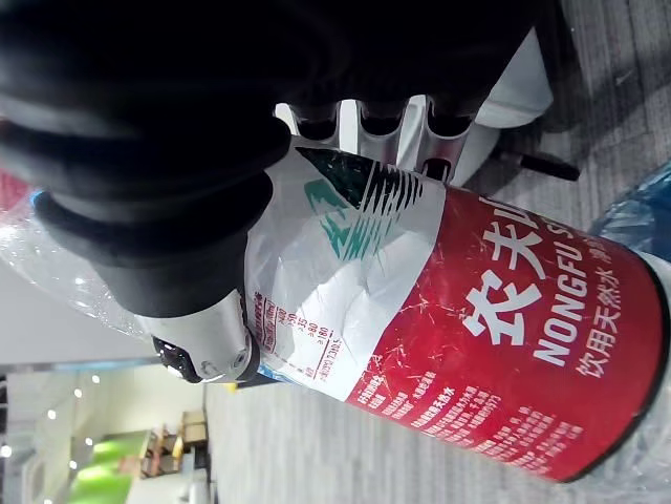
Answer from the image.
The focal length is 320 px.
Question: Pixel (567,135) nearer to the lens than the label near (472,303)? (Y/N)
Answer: N

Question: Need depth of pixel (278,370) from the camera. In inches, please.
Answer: 3.7 in from the camera.

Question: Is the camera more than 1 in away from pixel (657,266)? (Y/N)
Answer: Y

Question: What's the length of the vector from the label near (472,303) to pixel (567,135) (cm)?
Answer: ~58.9 cm

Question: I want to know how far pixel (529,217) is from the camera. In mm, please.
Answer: 93 mm from the camera.

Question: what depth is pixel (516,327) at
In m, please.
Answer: Roughly 0.077 m from the viewpoint.

